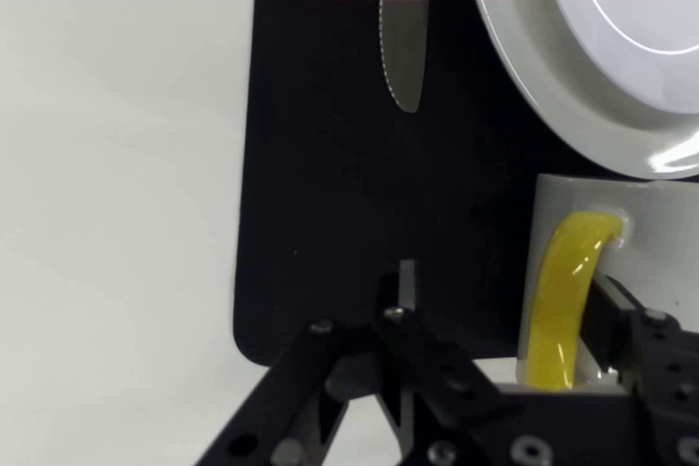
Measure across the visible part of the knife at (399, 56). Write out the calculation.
Real span ≈ 1.9 cm
Edges: (381, 56), (424, 56)
Apparent span = 424 − 381 = 43 px
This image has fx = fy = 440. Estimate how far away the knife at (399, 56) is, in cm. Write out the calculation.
Distance = focal length × real span / apparent span = 440 × 1.9 / 43 = 19.4 cm
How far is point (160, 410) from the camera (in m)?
0.179
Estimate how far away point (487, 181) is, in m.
0.213
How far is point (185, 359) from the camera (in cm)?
17.9
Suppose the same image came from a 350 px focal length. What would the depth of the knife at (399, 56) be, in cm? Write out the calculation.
Distance = focal length × real span / apparent span = 350 × 1.9 / 43 = 15.5 cm
